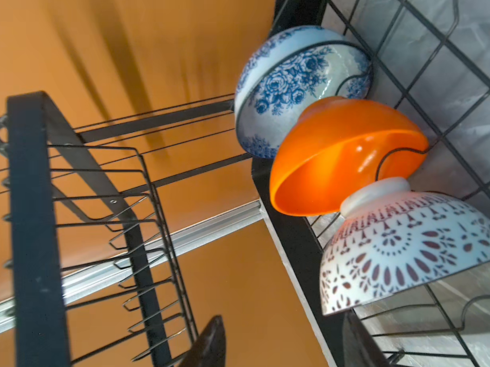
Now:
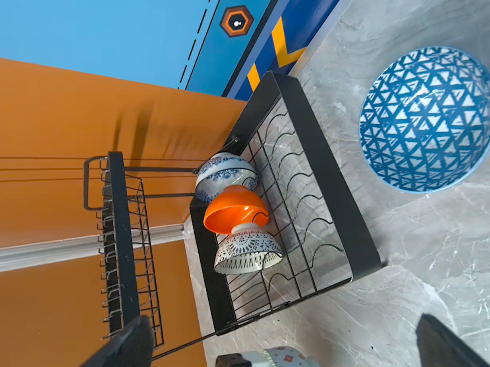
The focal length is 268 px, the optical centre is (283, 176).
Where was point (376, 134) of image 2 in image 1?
out of view
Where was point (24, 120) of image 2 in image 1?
out of view
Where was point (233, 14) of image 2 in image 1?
out of view
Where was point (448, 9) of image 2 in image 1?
out of view
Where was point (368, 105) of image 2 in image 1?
out of view
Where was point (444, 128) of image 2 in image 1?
out of view
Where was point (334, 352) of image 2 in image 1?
out of view
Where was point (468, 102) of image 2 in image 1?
out of view
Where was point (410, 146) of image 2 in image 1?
out of view
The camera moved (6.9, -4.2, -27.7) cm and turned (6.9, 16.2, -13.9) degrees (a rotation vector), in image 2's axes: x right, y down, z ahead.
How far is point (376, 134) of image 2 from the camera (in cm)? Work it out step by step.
Match in image 1: out of view, so can't triangulate
Depth by eye ≈ 28.3 cm
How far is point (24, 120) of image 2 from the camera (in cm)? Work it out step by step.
Match in image 1: out of view, so can't triangulate
Depth by eye ≈ 39.0 cm
